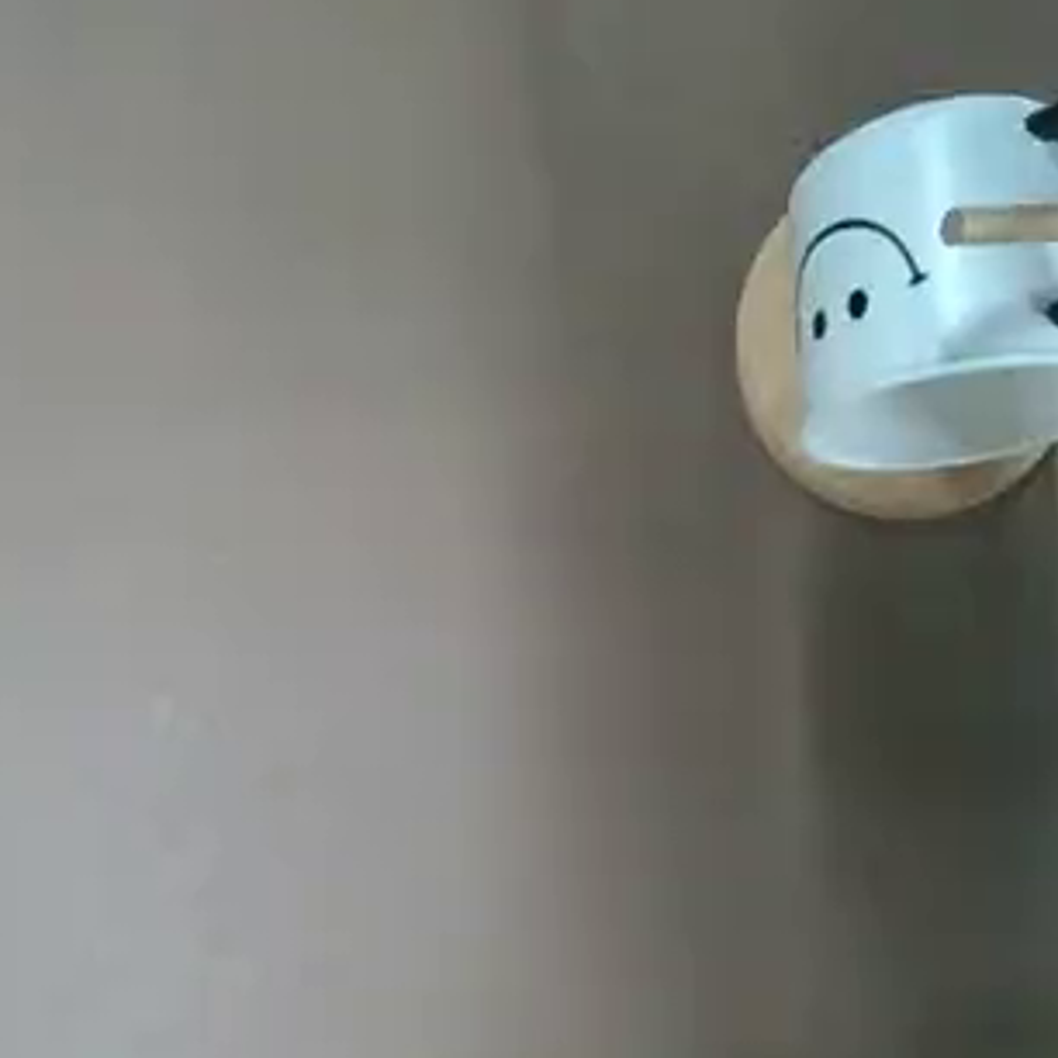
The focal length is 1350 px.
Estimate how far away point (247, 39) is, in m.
0.57
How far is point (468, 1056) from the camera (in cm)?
62.8
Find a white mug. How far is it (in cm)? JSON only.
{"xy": [942, 350], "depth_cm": 37.9}
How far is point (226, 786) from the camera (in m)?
0.61
